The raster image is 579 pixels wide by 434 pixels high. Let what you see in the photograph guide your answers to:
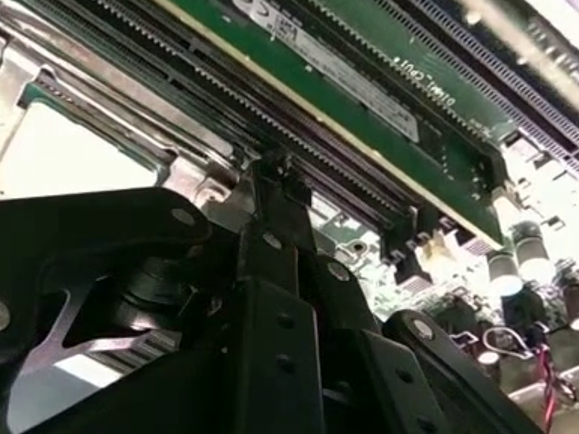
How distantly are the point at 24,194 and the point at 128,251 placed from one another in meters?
0.085

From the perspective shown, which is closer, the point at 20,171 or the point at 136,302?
the point at 136,302

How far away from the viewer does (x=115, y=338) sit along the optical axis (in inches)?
4.07

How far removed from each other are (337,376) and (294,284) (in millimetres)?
18

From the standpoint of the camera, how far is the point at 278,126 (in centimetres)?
14.9

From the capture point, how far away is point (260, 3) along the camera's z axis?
4.58 inches

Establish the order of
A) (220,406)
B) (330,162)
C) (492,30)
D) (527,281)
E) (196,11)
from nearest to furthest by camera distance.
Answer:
(220,406) < (196,11) < (492,30) < (330,162) < (527,281)

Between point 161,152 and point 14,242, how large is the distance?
0.256 feet

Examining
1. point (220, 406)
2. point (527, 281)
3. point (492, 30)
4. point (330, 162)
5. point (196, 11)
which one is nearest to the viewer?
point (220, 406)

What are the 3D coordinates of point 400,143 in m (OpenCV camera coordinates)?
(0.022, -0.015, 0.122)

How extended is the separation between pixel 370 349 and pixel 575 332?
0.113 meters

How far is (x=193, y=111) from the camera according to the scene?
15.0 cm

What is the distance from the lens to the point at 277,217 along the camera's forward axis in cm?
13.6

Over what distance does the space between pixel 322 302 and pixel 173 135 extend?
0.067 metres

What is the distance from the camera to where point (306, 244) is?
0.133 meters

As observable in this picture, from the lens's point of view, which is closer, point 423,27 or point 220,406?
point 220,406

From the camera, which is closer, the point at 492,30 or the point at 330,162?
the point at 492,30

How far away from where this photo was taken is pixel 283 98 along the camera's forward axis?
141 mm

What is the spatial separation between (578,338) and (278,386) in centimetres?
13.6

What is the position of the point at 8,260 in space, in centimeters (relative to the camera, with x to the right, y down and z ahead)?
(-3.9, 0.6, 7.8)

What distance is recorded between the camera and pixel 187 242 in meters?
0.105

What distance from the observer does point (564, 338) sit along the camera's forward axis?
0.607 feet

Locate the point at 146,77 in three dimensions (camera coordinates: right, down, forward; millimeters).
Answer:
(-35, -34, 143)
